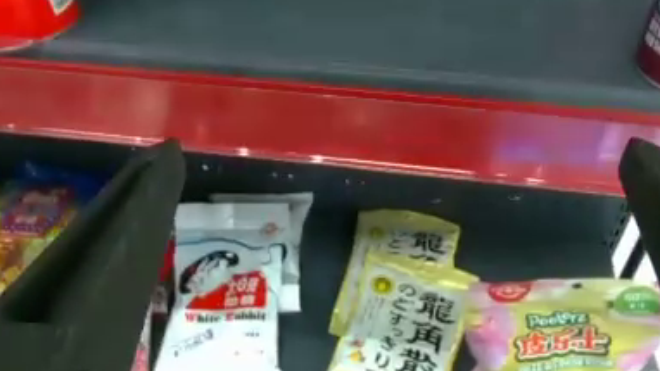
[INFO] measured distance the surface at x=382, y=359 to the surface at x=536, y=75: 41 cm
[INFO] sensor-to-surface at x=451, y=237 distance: 73 cm
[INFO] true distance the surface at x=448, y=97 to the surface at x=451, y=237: 48 cm
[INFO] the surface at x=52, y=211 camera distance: 77 cm
